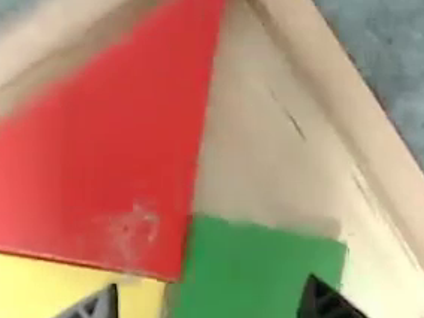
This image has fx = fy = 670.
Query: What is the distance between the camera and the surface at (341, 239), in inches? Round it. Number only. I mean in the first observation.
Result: 6
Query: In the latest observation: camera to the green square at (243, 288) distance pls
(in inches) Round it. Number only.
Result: 6
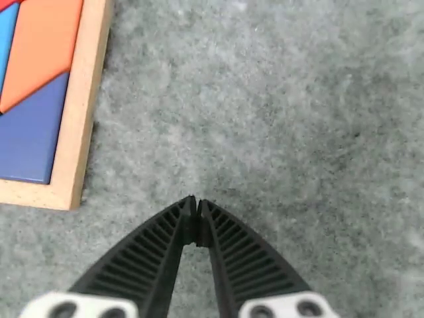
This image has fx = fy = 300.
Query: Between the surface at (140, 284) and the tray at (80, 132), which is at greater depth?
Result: tray at (80, 132)
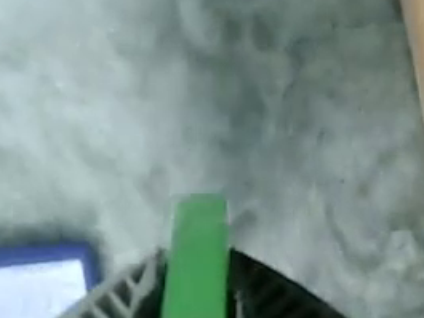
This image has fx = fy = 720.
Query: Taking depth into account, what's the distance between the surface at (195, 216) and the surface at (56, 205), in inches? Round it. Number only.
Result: 2
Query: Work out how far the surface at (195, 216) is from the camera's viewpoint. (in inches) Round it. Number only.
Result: 5
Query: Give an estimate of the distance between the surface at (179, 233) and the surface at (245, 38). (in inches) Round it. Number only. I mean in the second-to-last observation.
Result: 4
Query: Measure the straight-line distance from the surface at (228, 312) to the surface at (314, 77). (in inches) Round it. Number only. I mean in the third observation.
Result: 2
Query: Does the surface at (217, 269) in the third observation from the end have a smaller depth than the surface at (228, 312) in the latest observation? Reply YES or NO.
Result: NO
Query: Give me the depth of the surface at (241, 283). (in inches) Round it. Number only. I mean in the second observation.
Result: 3
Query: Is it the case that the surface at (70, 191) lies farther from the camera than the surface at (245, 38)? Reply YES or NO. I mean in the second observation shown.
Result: NO
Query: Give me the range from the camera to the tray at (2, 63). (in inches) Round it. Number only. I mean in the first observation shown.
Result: 6
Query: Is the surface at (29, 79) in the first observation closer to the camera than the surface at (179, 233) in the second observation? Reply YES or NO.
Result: NO
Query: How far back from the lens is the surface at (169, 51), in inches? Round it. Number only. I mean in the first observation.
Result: 6
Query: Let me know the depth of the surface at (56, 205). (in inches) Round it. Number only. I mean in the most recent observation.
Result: 6
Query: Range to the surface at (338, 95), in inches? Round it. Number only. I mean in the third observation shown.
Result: 6
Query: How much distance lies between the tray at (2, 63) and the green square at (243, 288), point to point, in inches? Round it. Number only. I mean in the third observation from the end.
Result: 3
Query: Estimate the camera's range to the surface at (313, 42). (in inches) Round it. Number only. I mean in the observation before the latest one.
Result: 6
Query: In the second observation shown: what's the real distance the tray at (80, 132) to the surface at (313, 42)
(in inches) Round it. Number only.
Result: 5
